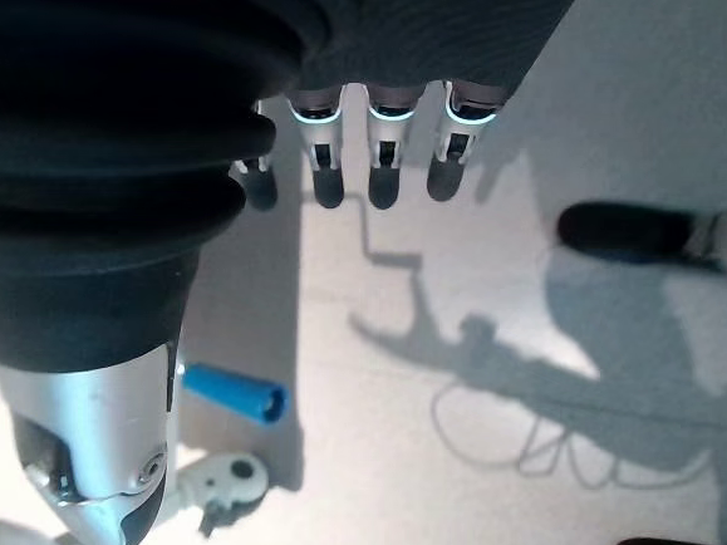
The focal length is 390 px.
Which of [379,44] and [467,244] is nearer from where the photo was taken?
[379,44]

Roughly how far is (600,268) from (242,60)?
0.48 metres

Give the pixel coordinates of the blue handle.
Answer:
[232, 394]

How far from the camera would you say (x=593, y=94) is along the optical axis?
0.45 m

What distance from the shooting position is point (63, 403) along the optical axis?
0.187ft

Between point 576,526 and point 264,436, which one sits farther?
point 264,436

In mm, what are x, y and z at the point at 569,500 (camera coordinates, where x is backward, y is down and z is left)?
(-459, 260, -234)

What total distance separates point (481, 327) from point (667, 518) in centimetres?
26.9

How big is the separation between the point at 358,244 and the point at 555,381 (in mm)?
292

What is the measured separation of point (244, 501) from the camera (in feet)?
1.94

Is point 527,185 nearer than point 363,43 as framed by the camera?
No

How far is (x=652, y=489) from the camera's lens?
0.43 m

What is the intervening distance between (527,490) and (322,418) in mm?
278

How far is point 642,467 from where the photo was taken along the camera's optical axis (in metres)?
0.43

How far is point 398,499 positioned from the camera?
1.746 ft

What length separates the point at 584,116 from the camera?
0.45 metres

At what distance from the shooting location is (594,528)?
0.45 metres

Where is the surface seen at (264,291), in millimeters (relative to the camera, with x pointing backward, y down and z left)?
(-615, 31, 156)
